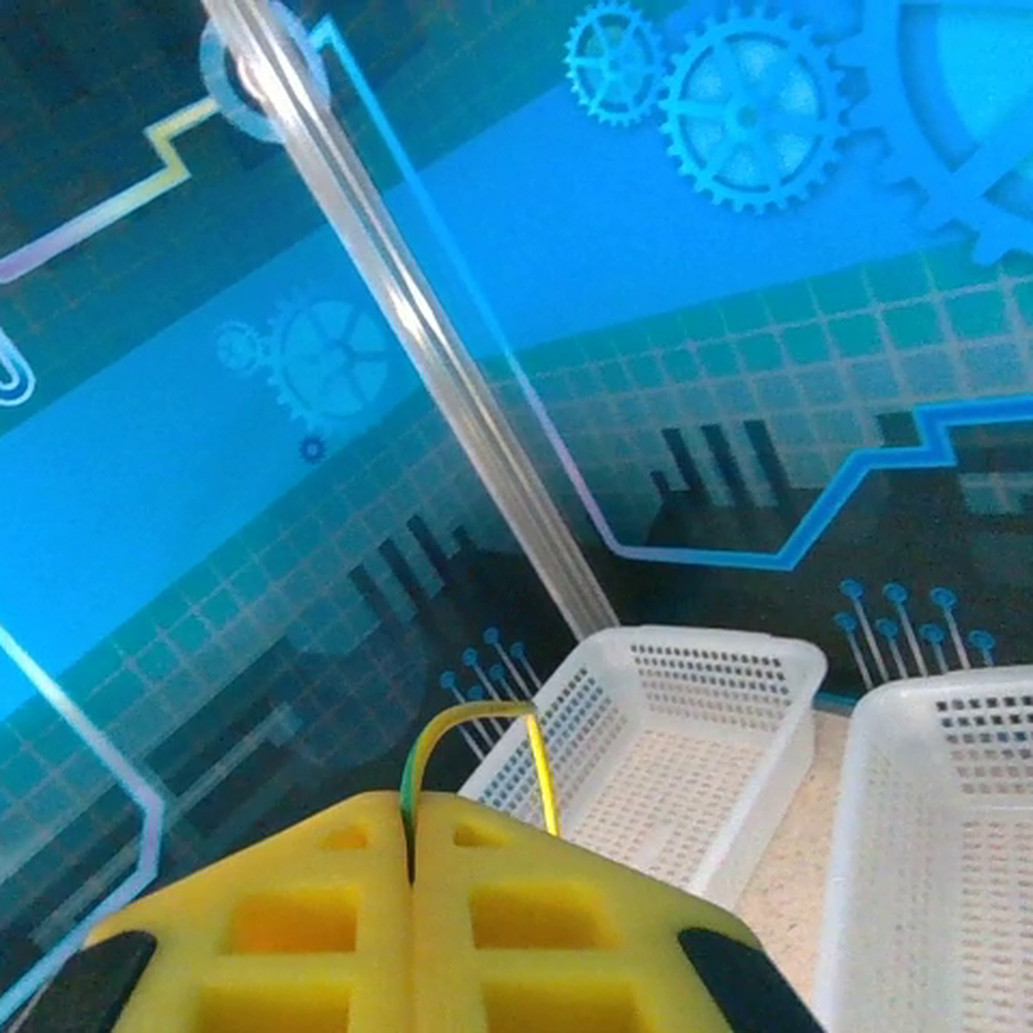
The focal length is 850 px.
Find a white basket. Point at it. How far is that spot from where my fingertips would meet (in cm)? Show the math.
Where the fingertips would meet: at (413, 838), depth ~ 9.3 cm
White basket: at (678, 726), depth ~ 84.4 cm
Ahead = object depth - fingertip depth = 84.4 - 9.3 = 75.1 cm
Right of the fingertips ~ 27.8 cm
Down from the fingertips ~ 16.7 cm
Straight-line distance = sqrt(ahead**2 + right**2 + down**2) = sqrt(75.1**2 + 27.8**2 + 16.7**2) = 81.8 cm
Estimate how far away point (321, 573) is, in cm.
85.0
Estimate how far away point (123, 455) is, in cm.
74.8
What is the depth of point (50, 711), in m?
0.724
